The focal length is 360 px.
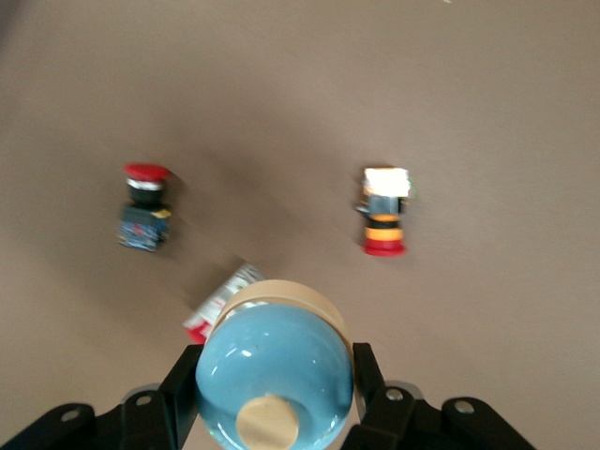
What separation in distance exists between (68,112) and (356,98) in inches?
10.82

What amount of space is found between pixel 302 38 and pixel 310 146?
0.299 ft

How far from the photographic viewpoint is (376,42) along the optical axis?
30.4 centimetres

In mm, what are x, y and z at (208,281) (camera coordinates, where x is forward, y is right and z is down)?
(369, -95, 56)

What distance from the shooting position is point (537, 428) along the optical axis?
0.36 metres

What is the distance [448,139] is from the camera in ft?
1.03

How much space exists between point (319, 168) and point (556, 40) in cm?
21.6

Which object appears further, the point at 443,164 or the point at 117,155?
the point at 117,155

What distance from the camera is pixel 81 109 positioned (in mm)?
345

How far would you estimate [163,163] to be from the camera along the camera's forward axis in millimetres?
347

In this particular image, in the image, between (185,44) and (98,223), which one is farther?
(98,223)

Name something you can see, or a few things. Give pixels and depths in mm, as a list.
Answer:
- red-orange button (384, 211): 306 mm
- red-capped button (145, 206): 333 mm

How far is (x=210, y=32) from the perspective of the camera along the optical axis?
31.7 cm

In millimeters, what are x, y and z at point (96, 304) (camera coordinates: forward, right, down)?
(389, -223, 84)

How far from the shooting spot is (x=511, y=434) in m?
0.09

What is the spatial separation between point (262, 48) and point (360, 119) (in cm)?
10.5

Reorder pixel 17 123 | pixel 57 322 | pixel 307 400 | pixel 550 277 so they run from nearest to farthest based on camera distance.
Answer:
pixel 307 400 → pixel 550 277 → pixel 17 123 → pixel 57 322

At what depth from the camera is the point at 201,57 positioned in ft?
1.06
